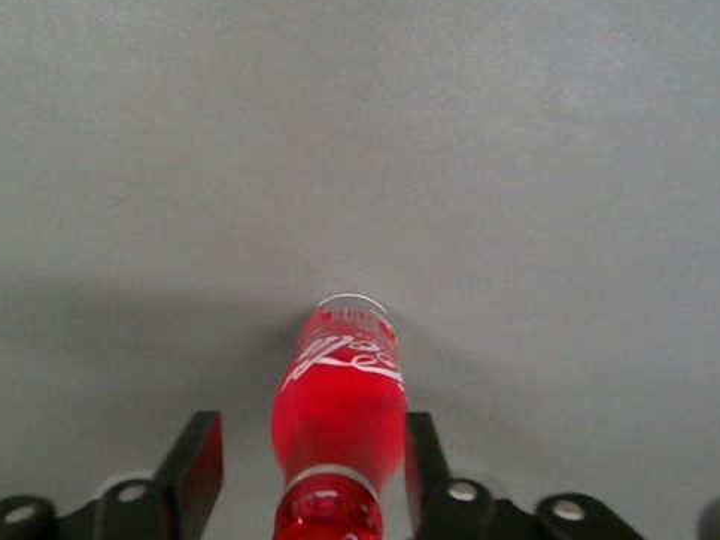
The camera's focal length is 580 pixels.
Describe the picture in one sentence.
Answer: A red Coca-Cola bottle sits between two black gripper fingers against a plain grey surface.
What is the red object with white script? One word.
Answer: Bottle
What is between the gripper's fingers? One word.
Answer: Bottle
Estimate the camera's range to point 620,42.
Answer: 29.9 centimetres
